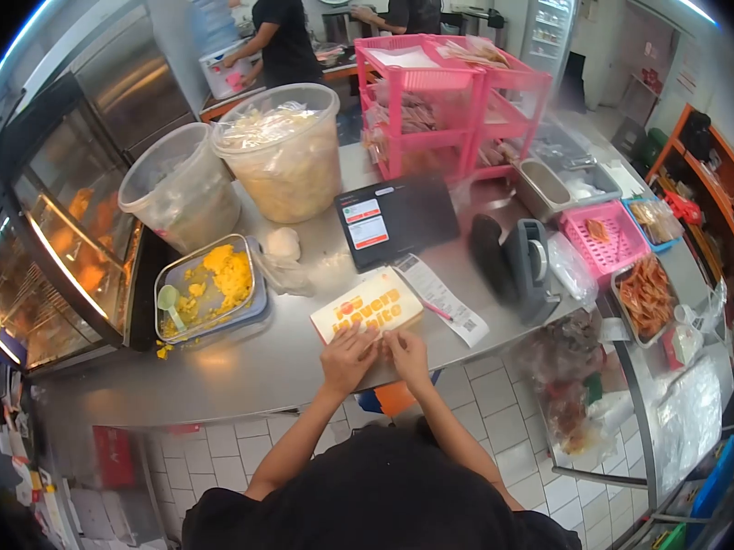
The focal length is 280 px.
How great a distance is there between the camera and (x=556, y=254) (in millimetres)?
548

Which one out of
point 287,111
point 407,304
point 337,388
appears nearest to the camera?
point 337,388

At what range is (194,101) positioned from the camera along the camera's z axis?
1.139 metres

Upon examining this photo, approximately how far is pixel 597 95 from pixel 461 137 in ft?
9.891

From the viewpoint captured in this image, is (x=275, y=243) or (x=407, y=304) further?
(x=275, y=243)

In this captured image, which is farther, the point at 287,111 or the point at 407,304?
the point at 287,111

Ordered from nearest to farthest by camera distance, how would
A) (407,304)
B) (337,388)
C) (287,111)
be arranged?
1. (337,388)
2. (407,304)
3. (287,111)

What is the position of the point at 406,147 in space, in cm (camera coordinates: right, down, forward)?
(7.8, -25.5, 52.3)

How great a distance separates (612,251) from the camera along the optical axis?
0.556m

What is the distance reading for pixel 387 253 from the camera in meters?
0.615

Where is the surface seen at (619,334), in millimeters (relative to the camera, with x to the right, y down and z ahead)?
(606, 138, 463)

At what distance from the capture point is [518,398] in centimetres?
106.4

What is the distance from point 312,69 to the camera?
1.075 m

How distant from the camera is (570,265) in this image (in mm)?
530

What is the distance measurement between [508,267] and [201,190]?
72.2 cm

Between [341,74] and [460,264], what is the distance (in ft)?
4.392

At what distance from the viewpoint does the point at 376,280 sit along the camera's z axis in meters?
0.519

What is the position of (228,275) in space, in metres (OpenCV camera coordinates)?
(-0.319, 0.000, 0.596)

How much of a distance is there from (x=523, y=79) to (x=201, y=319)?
0.912 metres

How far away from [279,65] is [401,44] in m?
0.816

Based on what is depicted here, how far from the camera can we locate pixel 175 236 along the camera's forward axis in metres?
0.564

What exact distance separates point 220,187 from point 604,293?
0.972 meters
